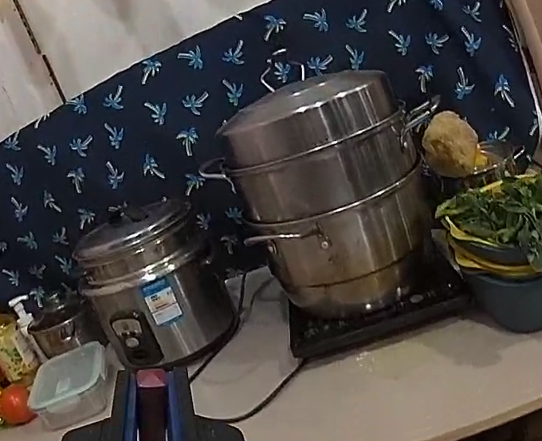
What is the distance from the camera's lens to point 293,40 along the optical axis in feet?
3.087

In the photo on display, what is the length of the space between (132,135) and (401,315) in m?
0.644

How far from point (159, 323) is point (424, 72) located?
70.4 cm

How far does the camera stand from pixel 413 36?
930 millimetres

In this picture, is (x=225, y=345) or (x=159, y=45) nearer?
(x=225, y=345)

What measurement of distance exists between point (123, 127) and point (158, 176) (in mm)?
128

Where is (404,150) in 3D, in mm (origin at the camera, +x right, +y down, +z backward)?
(188, -97, -666)

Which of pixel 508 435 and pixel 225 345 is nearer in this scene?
pixel 508 435

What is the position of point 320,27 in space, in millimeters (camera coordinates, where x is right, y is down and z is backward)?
(112, -381, -934)

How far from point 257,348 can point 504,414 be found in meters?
0.444

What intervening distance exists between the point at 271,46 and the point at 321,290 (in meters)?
0.508

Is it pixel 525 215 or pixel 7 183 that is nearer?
pixel 525 215

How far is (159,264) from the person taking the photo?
0.791m

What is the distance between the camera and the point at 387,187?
65.2cm

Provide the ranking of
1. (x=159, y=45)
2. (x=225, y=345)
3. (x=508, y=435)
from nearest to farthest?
(x=508, y=435), (x=225, y=345), (x=159, y=45)

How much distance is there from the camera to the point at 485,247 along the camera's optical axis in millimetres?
569

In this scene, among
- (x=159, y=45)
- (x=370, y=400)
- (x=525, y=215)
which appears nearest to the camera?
(x=525, y=215)

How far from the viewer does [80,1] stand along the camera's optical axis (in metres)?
1.016

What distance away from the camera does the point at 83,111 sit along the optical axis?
0.975 metres

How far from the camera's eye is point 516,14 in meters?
0.814

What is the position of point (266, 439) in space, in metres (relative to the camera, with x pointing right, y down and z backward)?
(0.004, 0.275, -0.585)

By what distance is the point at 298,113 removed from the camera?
24.09 inches

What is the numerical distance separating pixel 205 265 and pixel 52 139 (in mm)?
465
